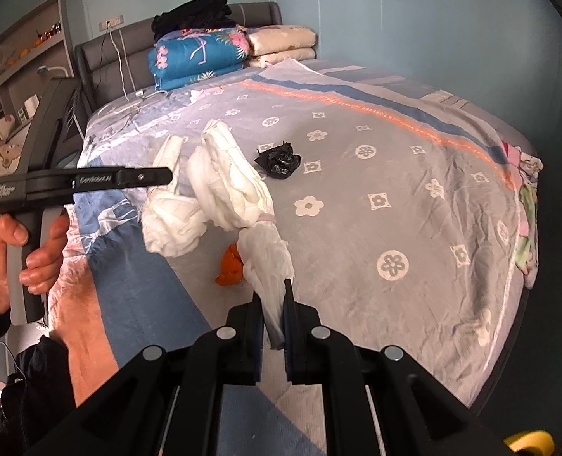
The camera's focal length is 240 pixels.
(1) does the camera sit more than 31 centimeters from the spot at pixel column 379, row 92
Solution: Yes.
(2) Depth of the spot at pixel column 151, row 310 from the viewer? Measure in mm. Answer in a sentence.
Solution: The range from the camera to the spot at pixel column 151, row 310 is 260 millimeters.
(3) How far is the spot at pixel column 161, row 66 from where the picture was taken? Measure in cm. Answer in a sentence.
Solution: The camera sees the spot at pixel column 161, row 66 at a depth of 100.5 centimeters.
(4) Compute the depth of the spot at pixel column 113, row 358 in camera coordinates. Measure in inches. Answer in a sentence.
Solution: From where the picture was taken, the spot at pixel column 113, row 358 is about 7.9 inches away.
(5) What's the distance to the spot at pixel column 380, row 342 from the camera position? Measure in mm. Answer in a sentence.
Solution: In this image, the depth of the spot at pixel column 380, row 342 is roughly 222 millimeters.
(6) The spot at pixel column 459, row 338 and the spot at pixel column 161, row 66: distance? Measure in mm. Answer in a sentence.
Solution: A straight line from the spot at pixel column 459, row 338 to the spot at pixel column 161, row 66 would be 1603 millimeters long.
